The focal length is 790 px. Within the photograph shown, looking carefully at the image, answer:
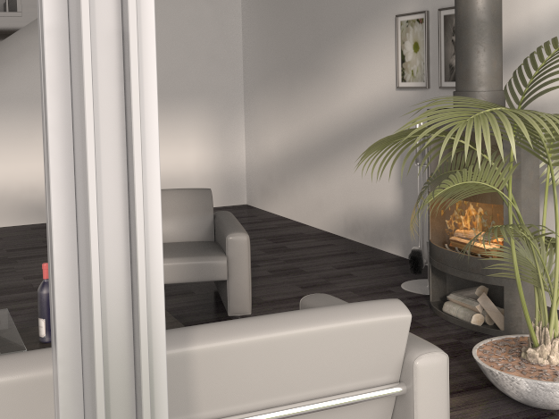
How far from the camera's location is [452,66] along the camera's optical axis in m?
5.63

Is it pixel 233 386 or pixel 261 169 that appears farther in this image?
pixel 261 169

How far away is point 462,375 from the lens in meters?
3.98

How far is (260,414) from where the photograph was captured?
2533mm

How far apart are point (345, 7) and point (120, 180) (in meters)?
5.52

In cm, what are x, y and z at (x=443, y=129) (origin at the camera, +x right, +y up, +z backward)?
(52, 26, -256)

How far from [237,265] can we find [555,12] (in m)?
2.43

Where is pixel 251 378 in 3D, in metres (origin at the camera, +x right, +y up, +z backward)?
(-0.09, -0.51, -2.49)

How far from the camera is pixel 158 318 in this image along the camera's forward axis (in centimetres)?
178

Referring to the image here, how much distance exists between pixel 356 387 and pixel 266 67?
20.0 ft

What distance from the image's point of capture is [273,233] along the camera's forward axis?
7508mm

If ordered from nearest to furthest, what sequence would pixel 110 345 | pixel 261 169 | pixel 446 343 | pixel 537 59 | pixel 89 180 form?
pixel 89 180 < pixel 110 345 < pixel 446 343 < pixel 537 59 < pixel 261 169

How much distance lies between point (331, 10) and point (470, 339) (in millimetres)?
3626

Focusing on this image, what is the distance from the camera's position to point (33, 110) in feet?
26.4

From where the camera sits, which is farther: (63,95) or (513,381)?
(513,381)

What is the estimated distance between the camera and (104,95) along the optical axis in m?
1.65

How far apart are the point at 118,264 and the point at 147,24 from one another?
0.52m

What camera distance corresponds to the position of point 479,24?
14.6 feet

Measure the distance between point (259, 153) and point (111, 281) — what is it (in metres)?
7.12

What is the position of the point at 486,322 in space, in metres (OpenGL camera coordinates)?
(1.18, -0.64, -4.71)

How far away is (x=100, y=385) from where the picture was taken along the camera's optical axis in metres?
1.69

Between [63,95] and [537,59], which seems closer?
[63,95]

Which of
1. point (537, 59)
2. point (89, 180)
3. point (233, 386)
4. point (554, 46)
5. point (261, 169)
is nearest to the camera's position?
point (89, 180)
